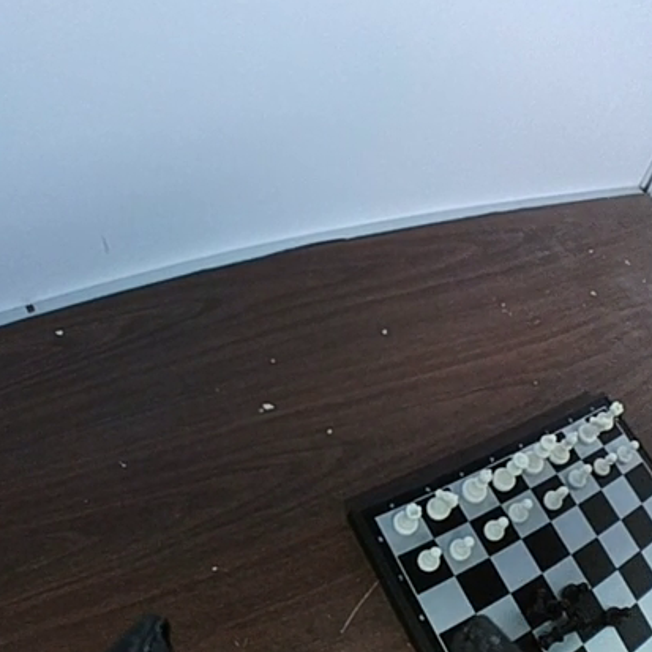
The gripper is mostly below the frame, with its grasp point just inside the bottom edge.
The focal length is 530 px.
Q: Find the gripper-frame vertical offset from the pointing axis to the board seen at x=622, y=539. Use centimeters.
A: 19.2 centimeters down
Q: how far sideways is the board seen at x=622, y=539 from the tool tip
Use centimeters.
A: 25.3 centimeters to the right
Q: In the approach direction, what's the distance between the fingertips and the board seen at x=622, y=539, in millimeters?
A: 220 millimeters
